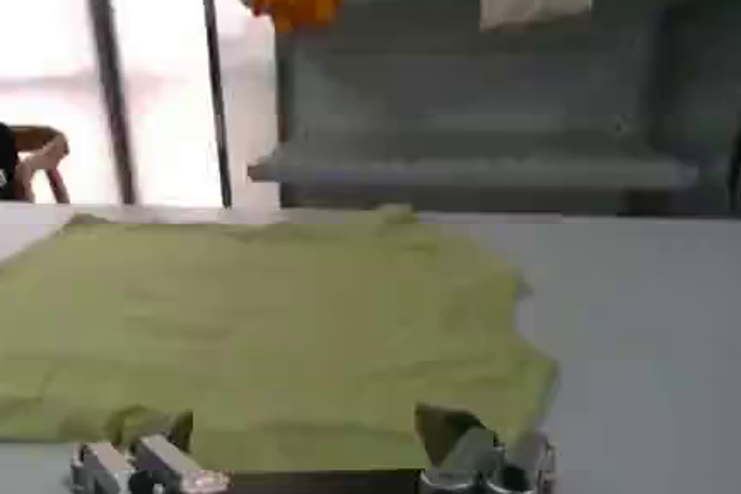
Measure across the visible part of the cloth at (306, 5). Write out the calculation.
Actual span ≈ 18.0 cm
Edge pixels: (251, 5), (338, 5)
Apparent span = 338 - 251 = 87 px
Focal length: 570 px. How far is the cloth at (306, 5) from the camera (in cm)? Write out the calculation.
Depth = focal length · actual span / apparent span = 570 · 18.0 / 87 = 117.9 cm
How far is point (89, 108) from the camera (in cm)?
201.1
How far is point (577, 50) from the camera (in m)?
1.32
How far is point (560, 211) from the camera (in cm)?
144.7
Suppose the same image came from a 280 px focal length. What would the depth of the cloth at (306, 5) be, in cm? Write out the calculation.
Depth = focal length · actual span / apparent span = 280 · 18.0 / 87 = 57.9 cm
